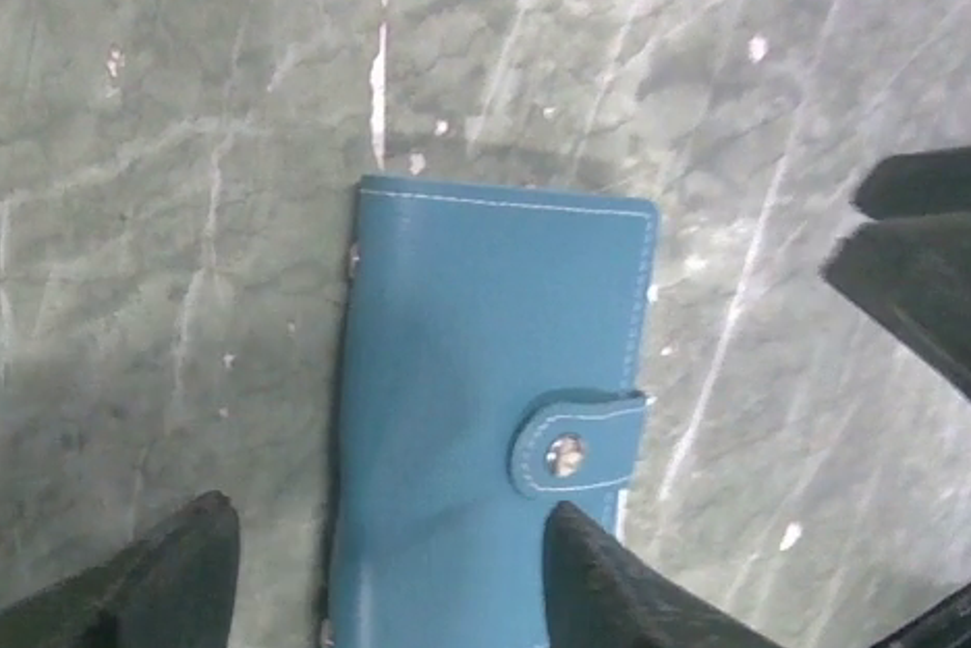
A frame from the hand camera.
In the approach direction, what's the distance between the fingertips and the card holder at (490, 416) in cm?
approximately 2.7 centimeters
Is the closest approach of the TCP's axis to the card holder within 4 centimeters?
yes
